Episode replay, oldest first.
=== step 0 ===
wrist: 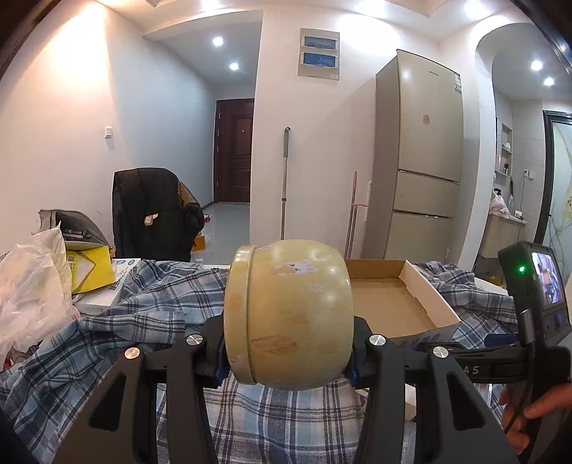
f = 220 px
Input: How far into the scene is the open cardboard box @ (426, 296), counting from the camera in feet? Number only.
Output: 1
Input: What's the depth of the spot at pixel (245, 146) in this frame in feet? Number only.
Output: 13
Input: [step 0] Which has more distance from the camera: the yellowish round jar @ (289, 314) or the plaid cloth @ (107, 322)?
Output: plaid cloth
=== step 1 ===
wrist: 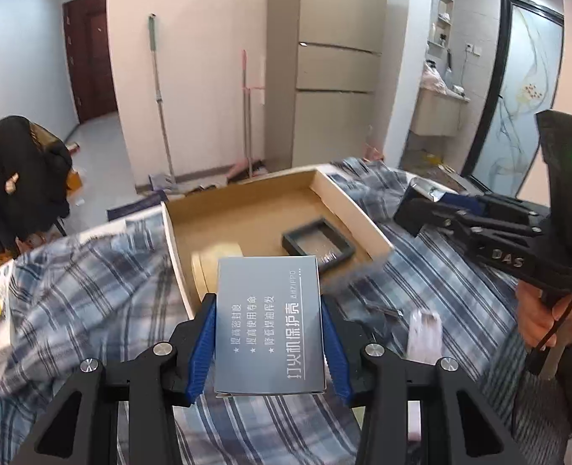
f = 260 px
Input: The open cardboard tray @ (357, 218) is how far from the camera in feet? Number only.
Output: 1
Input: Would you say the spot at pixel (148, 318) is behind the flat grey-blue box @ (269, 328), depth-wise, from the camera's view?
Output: yes
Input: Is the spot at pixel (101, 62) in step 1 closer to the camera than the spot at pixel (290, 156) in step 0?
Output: no
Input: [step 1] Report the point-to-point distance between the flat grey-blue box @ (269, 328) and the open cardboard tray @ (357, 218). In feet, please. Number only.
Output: 1
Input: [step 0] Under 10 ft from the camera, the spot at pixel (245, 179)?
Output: no
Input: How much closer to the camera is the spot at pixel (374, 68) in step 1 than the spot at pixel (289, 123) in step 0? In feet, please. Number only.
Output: 1
